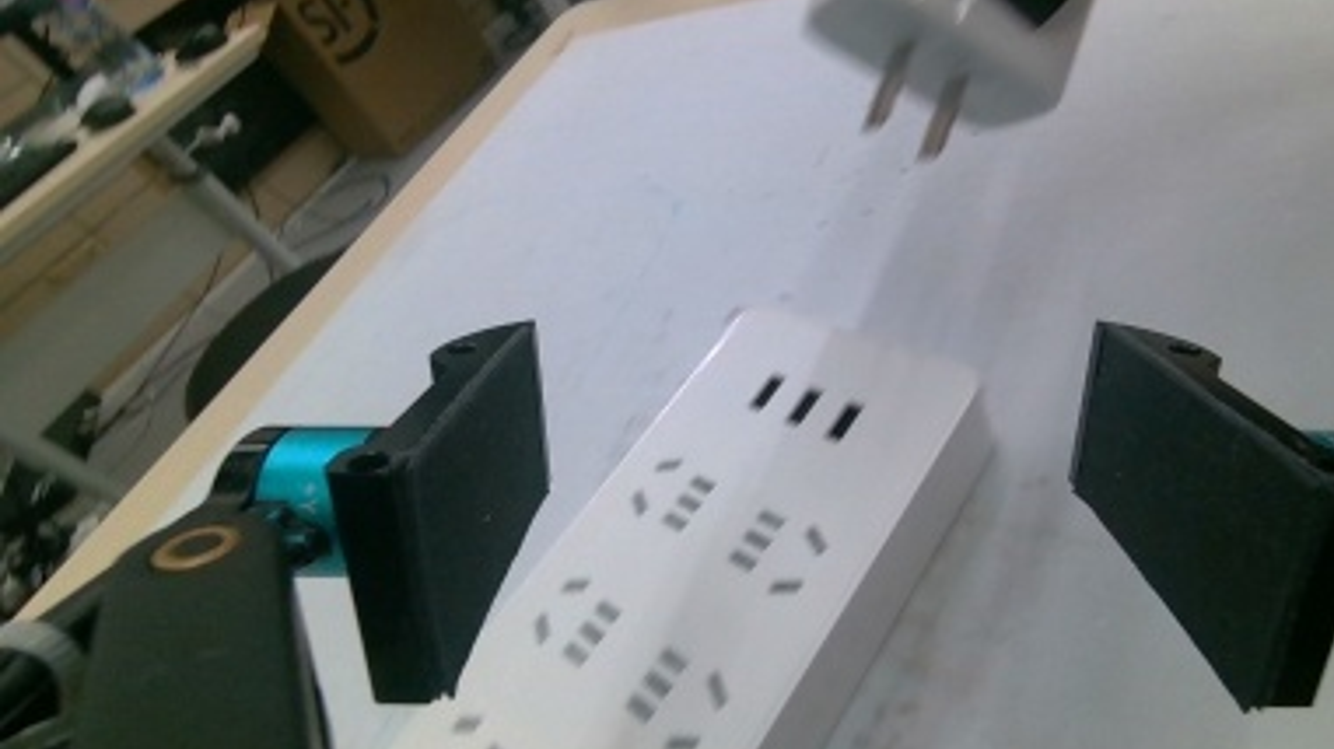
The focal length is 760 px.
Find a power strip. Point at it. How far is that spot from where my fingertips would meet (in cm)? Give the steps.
Where the fingertips would meet: at (807, 411), depth ≈ 11.4 cm
Power strip: at (674, 656), depth ≈ 18.3 cm
Forward = object depth - fingertip depth = 18.3 - 11.4 = 6.9 cm
Right of the fingertips ≈ -2.6 cm
Down from the fingertips ≈ 6.4 cm
Total distance = sqrt(forward^2 + right^2 + down^2) = sqrt(6.9^2 + (-2.6)^2 + 6.4^2) = 9.8 cm
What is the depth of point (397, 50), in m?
2.346
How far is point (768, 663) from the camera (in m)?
0.174
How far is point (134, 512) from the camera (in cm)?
38.3
